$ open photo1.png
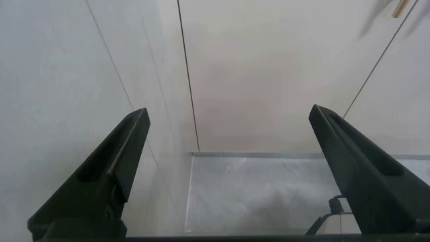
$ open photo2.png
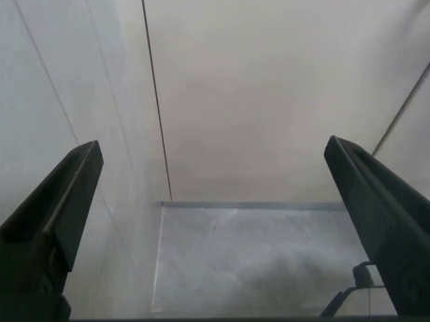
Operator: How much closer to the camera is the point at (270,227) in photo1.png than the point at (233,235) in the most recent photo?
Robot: 102 mm
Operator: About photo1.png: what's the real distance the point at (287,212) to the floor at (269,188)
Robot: Approx. 88 mm
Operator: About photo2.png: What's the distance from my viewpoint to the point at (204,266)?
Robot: Approx. 706 mm
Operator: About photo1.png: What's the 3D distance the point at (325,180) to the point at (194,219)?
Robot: Approx. 459 mm
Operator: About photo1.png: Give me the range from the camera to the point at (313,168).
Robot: Approx. 778 mm
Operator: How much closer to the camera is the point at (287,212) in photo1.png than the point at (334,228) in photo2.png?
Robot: 109 mm
